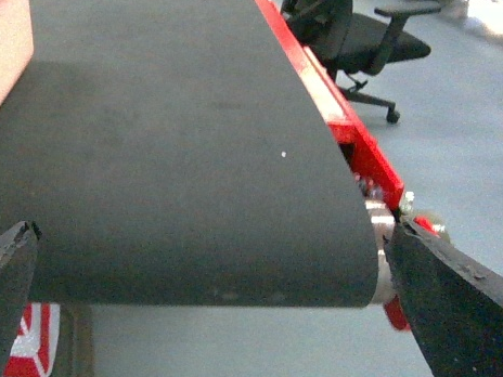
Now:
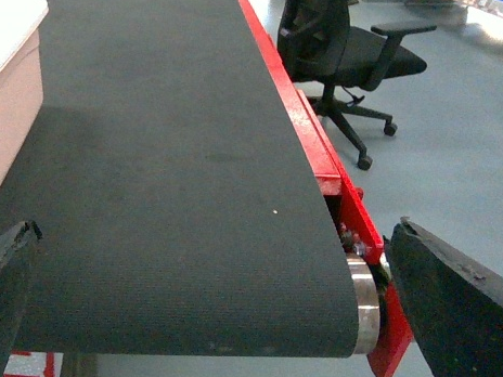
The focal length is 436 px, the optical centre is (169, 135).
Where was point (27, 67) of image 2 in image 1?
[15, 9]
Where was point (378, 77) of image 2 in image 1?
[382, 61]
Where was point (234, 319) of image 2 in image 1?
[241, 261]
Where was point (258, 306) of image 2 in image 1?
[267, 247]
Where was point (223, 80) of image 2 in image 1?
[225, 40]
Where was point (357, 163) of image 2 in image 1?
hidden
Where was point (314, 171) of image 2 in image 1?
[325, 119]
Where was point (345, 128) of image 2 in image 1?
hidden
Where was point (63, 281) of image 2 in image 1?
[50, 221]
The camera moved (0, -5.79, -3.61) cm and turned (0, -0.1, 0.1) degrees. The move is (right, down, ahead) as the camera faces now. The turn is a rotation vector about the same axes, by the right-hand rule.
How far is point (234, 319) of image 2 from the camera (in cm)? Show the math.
Same point in image 1: (241, 261)
Lens distortion: small
Corrected for the turn = (241, 261) rotated by (0, 0.1, -0.1) degrees = (242, 261)
Shift in y = 261 - 319 = -58 px
Pixels from centre = 261 - 135 = 126 px
Depth = (focal length * move down - pixels from centre * move ahead) / shift = (436 * (-5.79) - 126 * (-3.61)) / (-58) = (-2524.44 - (-454.86)) / (-58) = -2069.58 / (-58) = 35.7 cm
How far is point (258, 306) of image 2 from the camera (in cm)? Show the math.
Same point in image 1: (267, 247)
Lens distortion: small
Corrected for the turn = (267, 247) rotated by (0, 0.1, -0.1) degrees = (268, 247)
Shift in y = 247 - 306 = -59 px
Pixels from centre = 247 - 135 = 112 px
Depth = (focal length * move down - pixels from centre * move ahead) / shift = (436 * (-5.79) - 112 * (-3.61)) / (-59) = (-2524.44 - (-404.32)) / (-59) = -2120.12 / (-59) = 35.9 cm
